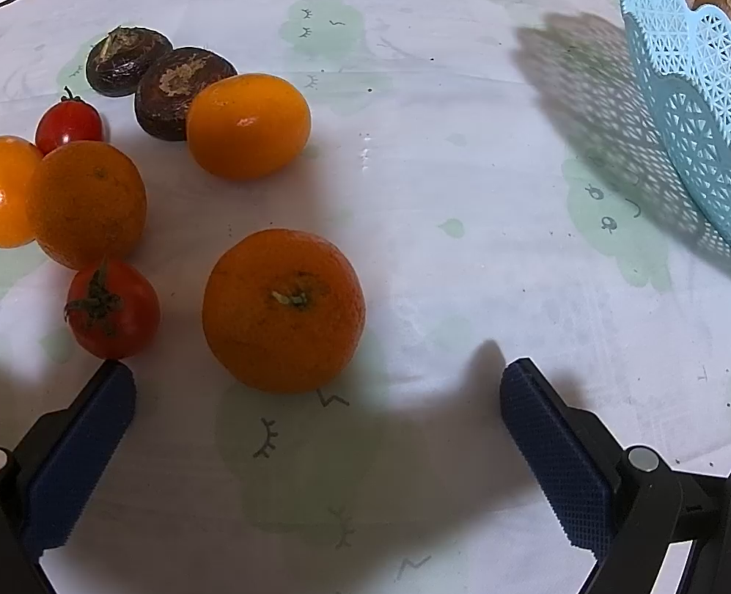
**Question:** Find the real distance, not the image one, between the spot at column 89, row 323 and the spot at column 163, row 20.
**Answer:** 20 cm

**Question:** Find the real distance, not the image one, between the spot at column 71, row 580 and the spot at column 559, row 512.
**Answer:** 12 cm

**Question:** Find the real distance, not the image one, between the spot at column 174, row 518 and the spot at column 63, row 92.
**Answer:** 20 cm

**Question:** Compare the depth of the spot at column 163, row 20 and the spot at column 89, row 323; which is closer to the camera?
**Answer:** the spot at column 89, row 323

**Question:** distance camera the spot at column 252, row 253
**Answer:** 10 cm

